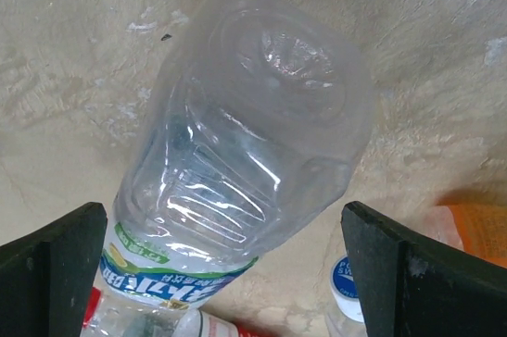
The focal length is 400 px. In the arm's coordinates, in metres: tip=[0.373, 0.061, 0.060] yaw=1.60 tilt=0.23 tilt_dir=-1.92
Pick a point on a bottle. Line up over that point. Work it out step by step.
Bottle: at (259, 122)
Where the gripper would land: (223, 209)
Error right in the picture ≈ 0.010 m
Error up in the picture ≈ 0.036 m
Picture right, in the arm's axes = (cos(yaw), sin(yaw)) = (cos(1.60), sin(1.60)) = (-0.029, 1.000)
Picture up, in the arm's axes = (-sin(yaw), cos(yaw)) = (-1.000, -0.029)
Move = error right × picture right + error up × picture up = 0.010 × (-0.029, 1.000) + 0.036 × (-1.000, -0.029) = (-0.036, 0.009) m
Goal = tip + move = (0.373, 0.061) + (-0.036, 0.009) = (0.337, 0.070) m
Length of the move = √((-0.036)² + 0.009²) = 0.037 m
Lined up before moving (within 0.02 m)? 0.037 ≥ 0.02, so no
